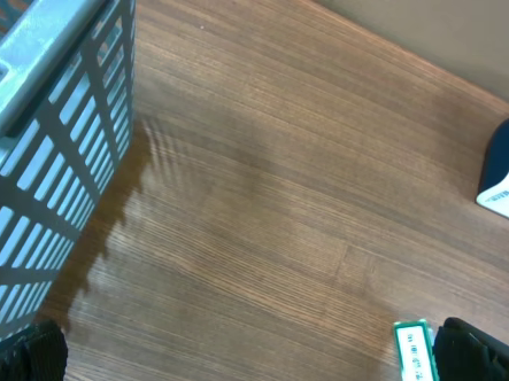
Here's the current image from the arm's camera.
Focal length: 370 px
Before approaching the grey slatted plastic basket @ x=7, y=102, the arm must first move 6.9 centimeters left and 5.3 centimeters up.
From the viewpoint of this photo, the grey slatted plastic basket @ x=7, y=102 is 10.5 centimeters away.
